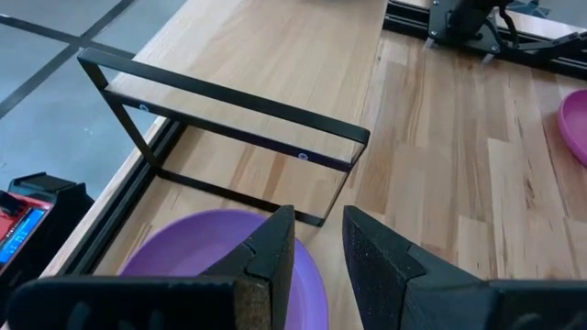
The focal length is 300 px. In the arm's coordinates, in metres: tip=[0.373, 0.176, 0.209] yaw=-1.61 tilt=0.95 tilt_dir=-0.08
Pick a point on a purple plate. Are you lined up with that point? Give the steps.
Purple plate: pixel (198, 238)
Going straight down, the gripper lands at: (294, 312)
Offset right in the picture ≈ -0.101 m
Offset up in the picture ≈ 0.068 m
Picture right, in the arm's axes = (cos(yaw), sin(yaw)) = (cos(-1.61), sin(-1.61)) = (-0.039, -0.999)
Picture up, in the arm's axes = (-sin(yaw), cos(yaw)) = (0.999, -0.039)
Move = offset right × picture right + offset up × picture up = -0.101 × (-0.039, -0.999) + 0.068 × (0.999, -0.039) = (0.072, 0.098) m
New position = tip + move = (0.373, 0.176) + (0.072, 0.098) = (0.445, 0.274) m
Distance to move = √(0.072² + 0.098²) = 0.122 m
Lined up (within 0.02 m)? 0.122 ≥ 0.02, so no
